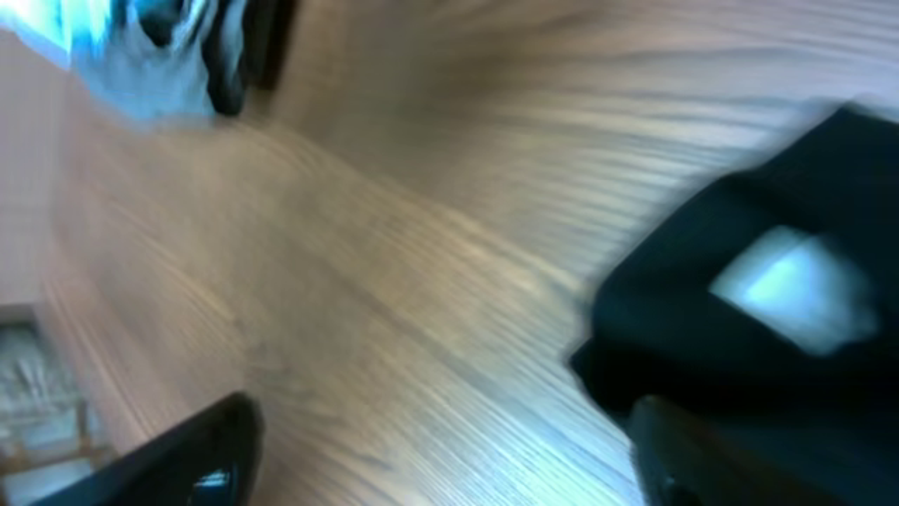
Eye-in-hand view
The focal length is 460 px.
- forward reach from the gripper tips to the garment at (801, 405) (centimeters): 6.1
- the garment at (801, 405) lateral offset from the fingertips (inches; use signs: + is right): 5.3
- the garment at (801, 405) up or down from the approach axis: down
